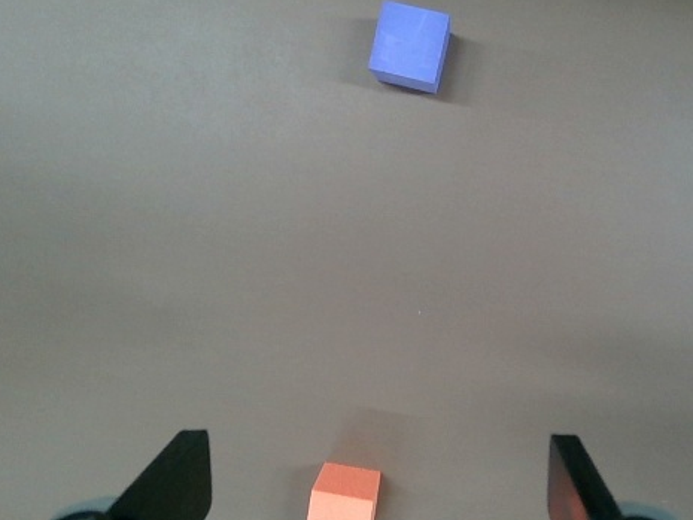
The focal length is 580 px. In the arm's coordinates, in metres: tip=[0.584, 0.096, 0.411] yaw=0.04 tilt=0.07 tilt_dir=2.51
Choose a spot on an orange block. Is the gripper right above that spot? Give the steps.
Orange block: pixel (343, 511)
Where the gripper would land: (431, 264)
Offset right in the image: about -0.084 m
Offset up in the image: about -0.229 m
Image right, in the arm's axes = (cos(yaw), sin(yaw)) = (cos(0.04), sin(0.04)) = (0.999, 0.040)
Image up, in the arm's axes = (-sin(yaw), cos(yaw)) = (-0.040, 0.999)
Move = offset right * image right + offset up * image up = -0.084 * (0.999, 0.040) + (-0.229) * (-0.040, 0.999) = (-0.075, -0.232) m
New position = tip + move = (0.584, 0.096) + (-0.075, -0.232) = (0.509, -0.136) m
Distance to move = sqrt((-0.075)^2 + (-0.232)^2) = 0.244 m
Lined up (within 0.02 m)? 0.244 >= 0.02, so no
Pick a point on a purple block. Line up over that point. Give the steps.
Purple block: pixel (412, 43)
Where the gripper would land: (431, 264)
Offset right in the image: about -0.012 m
Offset up in the image: about 0.200 m
Image right, in the arm's axes = (cos(yaw), sin(yaw)) = (cos(0.04), sin(0.04)) = (0.999, 0.040)
Image up, in the arm's axes = (-sin(yaw), cos(yaw)) = (-0.040, 0.999)
Move = offset right * image right + offset up * image up = -0.012 * (0.999, 0.040) + 0.200 * (-0.040, 0.999) = (-0.020, 0.199) m
New position = tip + move = (0.584, 0.096) + (-0.020, 0.199) = (0.564, 0.295) m
Distance to move = sqrt((-0.020)^2 + 0.199^2) = 0.200 m
Lined up before moving (within 0.02 m)? 0.200 >= 0.02, so no
